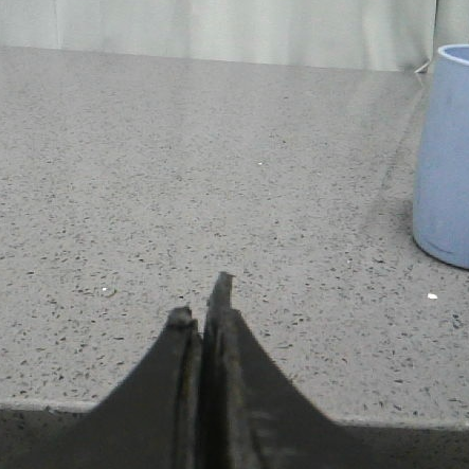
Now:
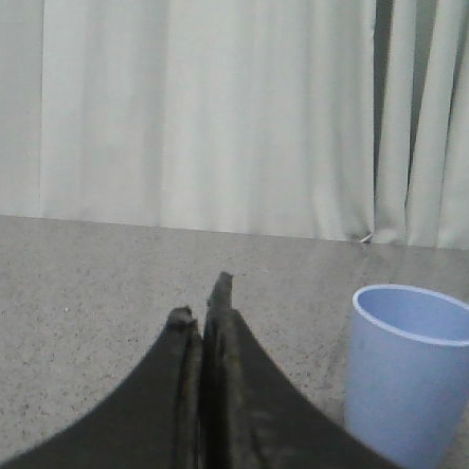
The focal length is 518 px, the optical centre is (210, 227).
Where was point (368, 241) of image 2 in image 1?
[424, 71]
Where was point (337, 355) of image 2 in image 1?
[395, 162]
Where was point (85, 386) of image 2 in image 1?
[116, 182]
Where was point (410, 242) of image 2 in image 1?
out of view
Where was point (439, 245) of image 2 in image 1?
out of view
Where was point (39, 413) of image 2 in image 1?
[68, 202]
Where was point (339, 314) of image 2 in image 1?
[395, 130]
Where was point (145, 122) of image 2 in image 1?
out of view
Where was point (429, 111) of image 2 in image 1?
out of view
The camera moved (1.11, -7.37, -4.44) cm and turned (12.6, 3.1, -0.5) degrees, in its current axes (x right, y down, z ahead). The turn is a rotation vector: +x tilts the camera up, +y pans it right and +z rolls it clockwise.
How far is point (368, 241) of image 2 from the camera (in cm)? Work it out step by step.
In image 1: (424, 71)
Lens distortion: small
Without the rotation = (424, 71) rotated by (-12.6, -3.1, 0.5) degrees = (385, 193)
Shift in y = 193 - 241 = -48 px
Pixels from centre = 193 - 227 = -34 px
Depth = (focal length * move down - pixels from centre * move ahead) / shift = (518 * (-7.37) - (-34) * (-4.44)) / (-48) = (-3817.66 - 150.96) / (-48) = -3968.62 / (-48) = 82.7 cm
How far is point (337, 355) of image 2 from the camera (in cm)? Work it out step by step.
In image 1: (395, 162)
Lens distortion: small
Without the rotation = (395, 162) rotated by (-12.6, -3.1, 0.5) degrees = (363, 278)
Shift in y = 278 - 355 = -77 px
Pixels from centre = 278 - 227 = 51 px
Depth = (focal length * move down - pixels from centre * move ahead) / shift = (518 * (-7.37) - 51 * (-4.44)) / (-77) = (-3817.66 - (-226.44)) / (-77) = -3591.22 / (-77) = 46.6 cm
